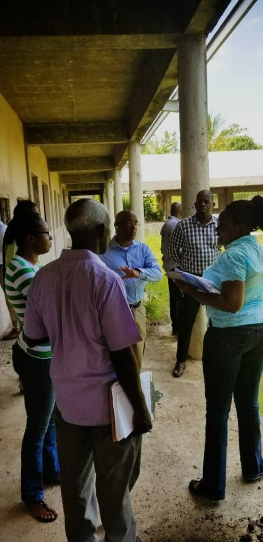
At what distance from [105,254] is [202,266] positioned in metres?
1.25

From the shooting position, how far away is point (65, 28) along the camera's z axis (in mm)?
4133

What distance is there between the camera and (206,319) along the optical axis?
4.68 meters

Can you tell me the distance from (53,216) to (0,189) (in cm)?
899

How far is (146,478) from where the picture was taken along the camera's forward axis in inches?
108

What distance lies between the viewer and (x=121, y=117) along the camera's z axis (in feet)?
30.8

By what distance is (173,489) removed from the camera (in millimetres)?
2592

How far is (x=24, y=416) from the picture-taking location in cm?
363

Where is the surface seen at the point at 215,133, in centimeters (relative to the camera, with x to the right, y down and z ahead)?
(859, -1416, 4016)

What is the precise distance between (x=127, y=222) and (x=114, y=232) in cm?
1130

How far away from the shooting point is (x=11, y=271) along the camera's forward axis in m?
2.27

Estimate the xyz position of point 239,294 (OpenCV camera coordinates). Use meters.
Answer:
(0.58, 0.13, 2.08)

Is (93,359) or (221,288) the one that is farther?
(221,288)

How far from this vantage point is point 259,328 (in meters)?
2.27

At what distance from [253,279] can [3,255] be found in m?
1.67

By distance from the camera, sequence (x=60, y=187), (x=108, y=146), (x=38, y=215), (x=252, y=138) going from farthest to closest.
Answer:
(x=252, y=138) > (x=60, y=187) > (x=108, y=146) > (x=38, y=215)

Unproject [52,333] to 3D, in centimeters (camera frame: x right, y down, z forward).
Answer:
(-33, 26, 166)

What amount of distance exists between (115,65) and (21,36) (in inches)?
93.4

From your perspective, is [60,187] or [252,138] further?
[252,138]

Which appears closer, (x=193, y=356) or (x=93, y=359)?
(x=93, y=359)

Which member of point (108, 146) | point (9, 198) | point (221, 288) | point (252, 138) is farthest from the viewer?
point (252, 138)

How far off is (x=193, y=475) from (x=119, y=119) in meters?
8.57

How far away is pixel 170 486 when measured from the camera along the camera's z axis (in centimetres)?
262
